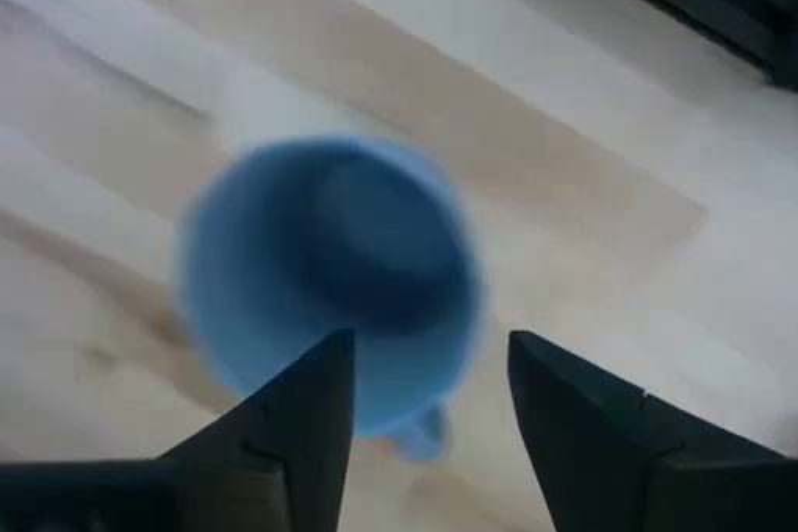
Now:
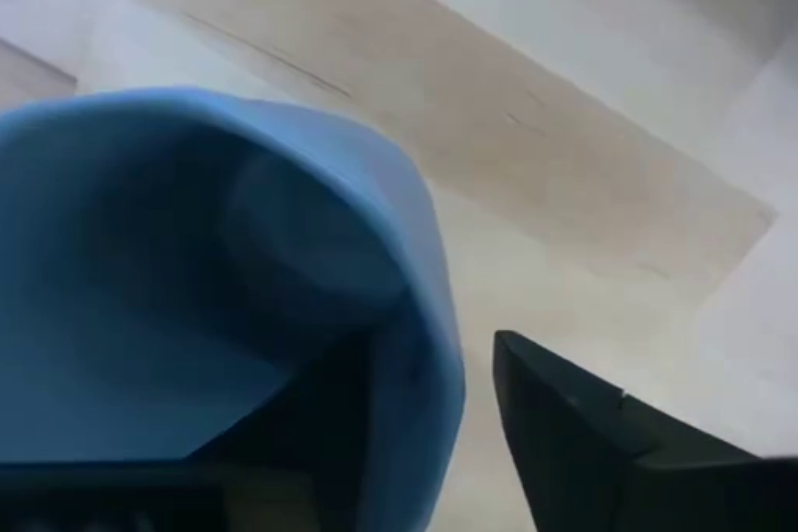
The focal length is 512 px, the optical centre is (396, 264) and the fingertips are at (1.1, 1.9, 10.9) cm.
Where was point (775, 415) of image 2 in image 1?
[715, 366]
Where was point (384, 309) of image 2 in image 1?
[439, 284]
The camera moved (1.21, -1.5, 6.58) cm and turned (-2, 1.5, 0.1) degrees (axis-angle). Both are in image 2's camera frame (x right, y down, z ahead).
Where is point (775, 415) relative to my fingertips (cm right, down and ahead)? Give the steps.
Match in image 1: (715, 366)
Lens distortion: small
Corrected for the turn = (715, 366) rotated by (2, -1.5, -0.1) degrees = (695, 346)
Parallax in x = 695 − 775 = -80 px
Pixels from centre = 695 − 396 = 299 px
Depth = (focal length × move right − pixels from centre × move ahead) ÷ parallax = (512 × 1.21 − 299 × 6.58) ÷ (-80) = (619.52 − 1967.42) ÷ (-80) = -1347.9 ÷ (-80) = 16.8 cm
Right of the camera ≈ 12.6 cm
Down from the camera ≈ 5.1 cm
Offset = (right, down, depth) − fingertips = (12.6, 5.1, 16.8) − (1.1, 1.9, 10.9) = (11.5, 3.2, 5.9) cm
Is that point where the fingertips would close? no
